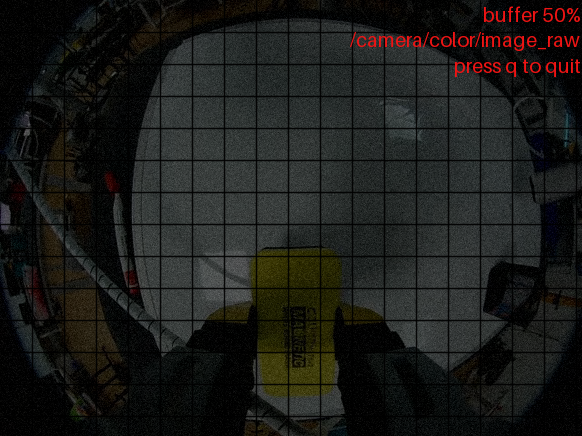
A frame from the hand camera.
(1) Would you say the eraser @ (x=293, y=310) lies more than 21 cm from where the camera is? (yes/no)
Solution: No.
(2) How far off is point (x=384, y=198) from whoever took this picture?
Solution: About 16.4 cm.
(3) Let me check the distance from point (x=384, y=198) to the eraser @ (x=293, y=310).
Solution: About 13.0 cm.
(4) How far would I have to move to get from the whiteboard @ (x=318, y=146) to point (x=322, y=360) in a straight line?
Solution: About 16.7 cm.
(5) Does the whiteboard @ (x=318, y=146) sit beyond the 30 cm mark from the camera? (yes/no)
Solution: No.
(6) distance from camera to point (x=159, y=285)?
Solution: About 15.5 cm.
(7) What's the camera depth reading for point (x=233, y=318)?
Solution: About 8.0 cm.
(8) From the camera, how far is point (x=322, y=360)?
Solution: About 9.0 cm.
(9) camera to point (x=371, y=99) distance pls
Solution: About 16.9 cm.
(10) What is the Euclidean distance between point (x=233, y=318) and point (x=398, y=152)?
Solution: About 19.9 cm.
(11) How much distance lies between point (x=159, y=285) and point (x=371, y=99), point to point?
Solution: About 30.4 cm.
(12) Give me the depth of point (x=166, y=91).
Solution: About 16.4 cm.
